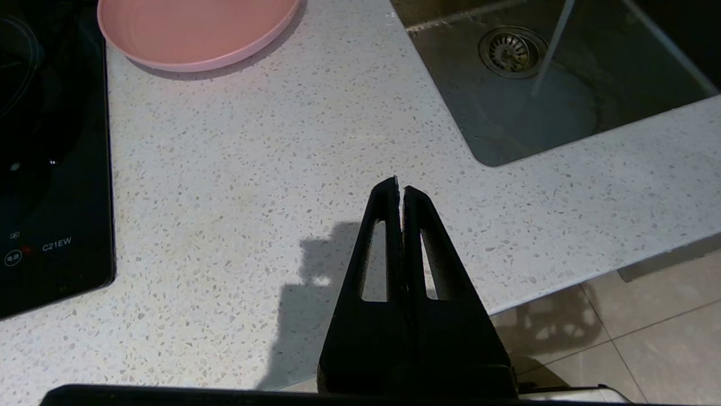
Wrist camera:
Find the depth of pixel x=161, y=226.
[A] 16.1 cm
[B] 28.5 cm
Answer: [B] 28.5 cm
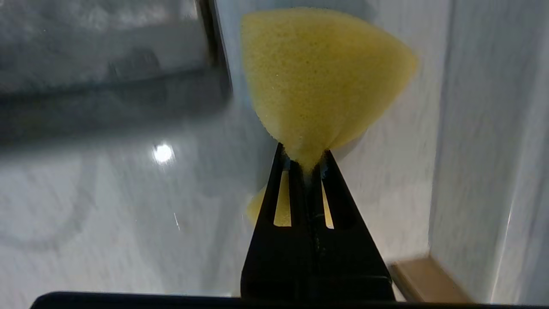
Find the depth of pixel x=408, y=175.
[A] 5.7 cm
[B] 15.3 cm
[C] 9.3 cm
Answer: [B] 15.3 cm
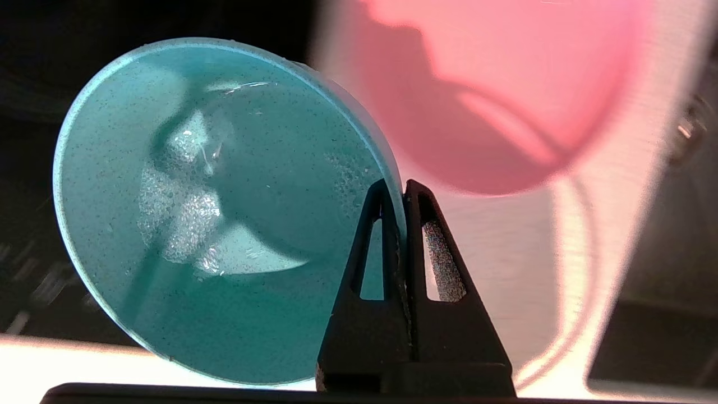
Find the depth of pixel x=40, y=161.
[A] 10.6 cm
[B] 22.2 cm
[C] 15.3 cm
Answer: [B] 22.2 cm
